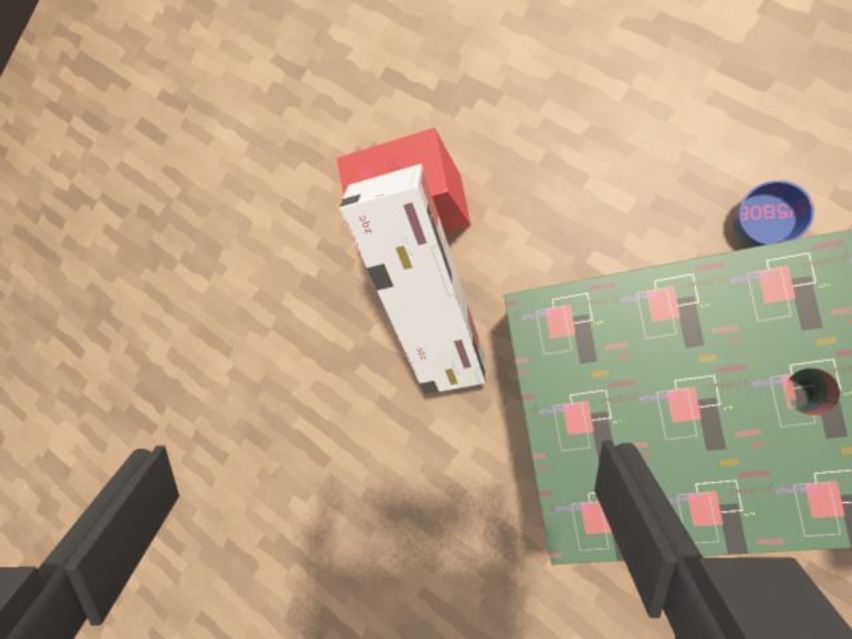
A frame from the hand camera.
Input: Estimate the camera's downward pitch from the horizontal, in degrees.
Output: approx. 76°
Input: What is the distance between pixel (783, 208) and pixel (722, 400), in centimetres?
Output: approx. 14.7cm
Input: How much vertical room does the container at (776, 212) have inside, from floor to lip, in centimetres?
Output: approx. 1.5cm
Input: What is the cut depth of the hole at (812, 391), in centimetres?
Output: approx. 2.4cm
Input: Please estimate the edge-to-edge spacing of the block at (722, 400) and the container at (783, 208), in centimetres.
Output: approx. 0.4cm
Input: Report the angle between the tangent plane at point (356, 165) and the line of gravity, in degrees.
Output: approx. 90°
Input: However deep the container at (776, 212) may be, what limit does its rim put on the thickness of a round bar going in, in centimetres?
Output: approx. 3.7cm
